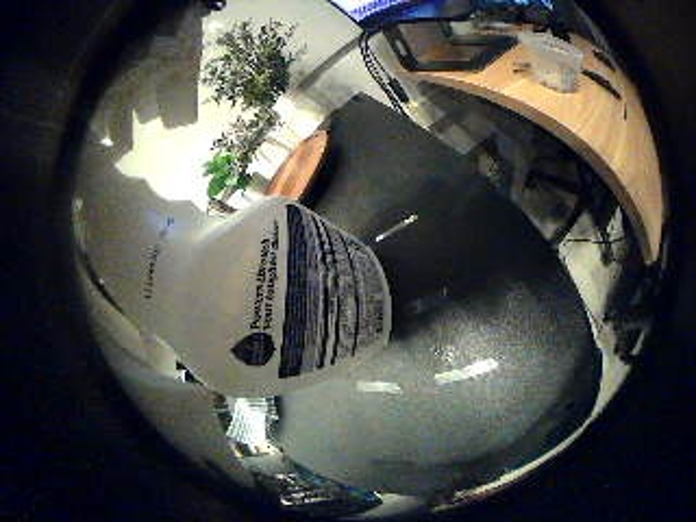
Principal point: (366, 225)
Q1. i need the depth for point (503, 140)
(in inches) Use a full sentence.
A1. The camera is separated from point (503, 140) by 12.9 in.

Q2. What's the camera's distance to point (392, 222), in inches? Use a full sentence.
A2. The depth of point (392, 222) is 6.8 in.

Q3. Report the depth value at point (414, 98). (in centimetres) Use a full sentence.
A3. Along the camera's viewing axis, point (414, 98) is 56.1 cm out.

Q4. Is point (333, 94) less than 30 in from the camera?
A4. Yes.

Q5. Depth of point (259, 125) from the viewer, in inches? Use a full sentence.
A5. Point (259, 125) appears at a camera distance of 12.9 in.

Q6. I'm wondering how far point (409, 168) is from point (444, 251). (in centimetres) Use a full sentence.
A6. The segment joining point (444, 251) and point (409, 168) has a length of 11.0 cm.

